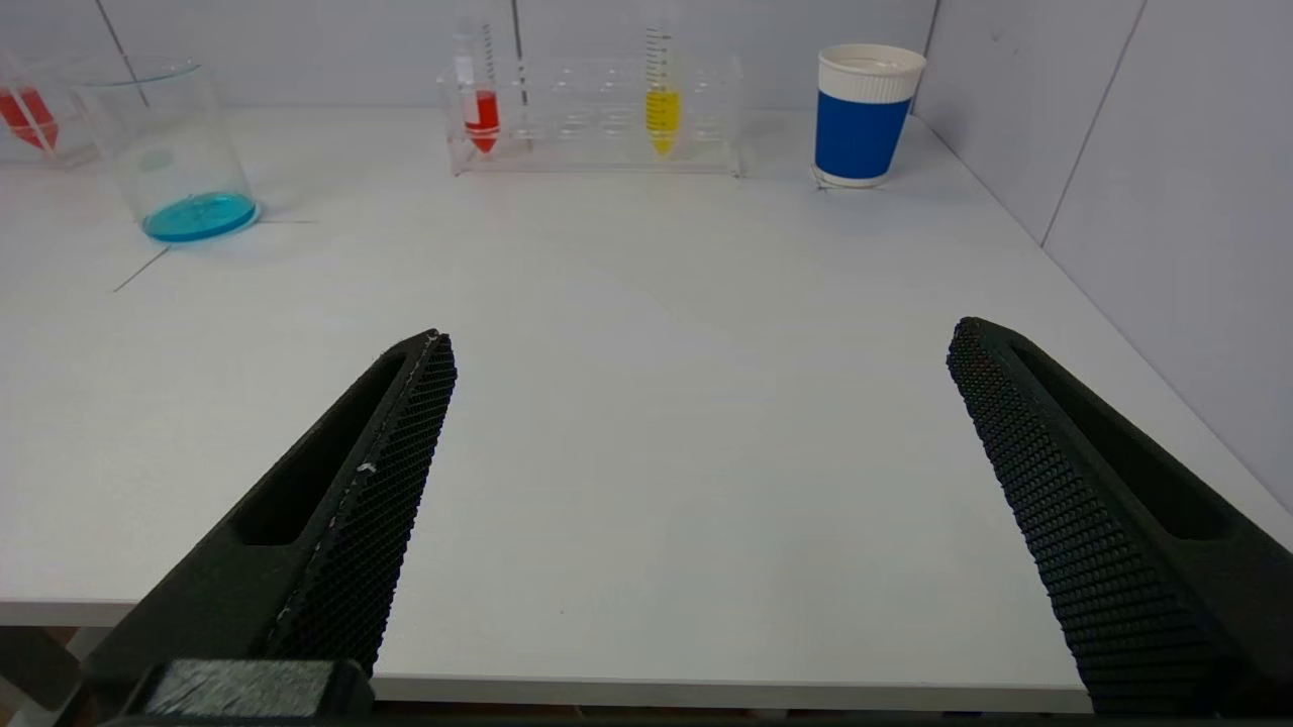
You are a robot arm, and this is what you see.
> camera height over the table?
21.3cm
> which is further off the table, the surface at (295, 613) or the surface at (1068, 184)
The surface at (295, 613)
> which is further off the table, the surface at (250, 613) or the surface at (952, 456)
The surface at (250, 613)
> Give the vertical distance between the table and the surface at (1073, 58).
10.9cm
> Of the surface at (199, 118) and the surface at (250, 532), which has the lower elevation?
The surface at (199, 118)
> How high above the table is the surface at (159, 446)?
0.0cm
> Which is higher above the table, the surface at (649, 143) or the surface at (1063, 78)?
The surface at (1063, 78)
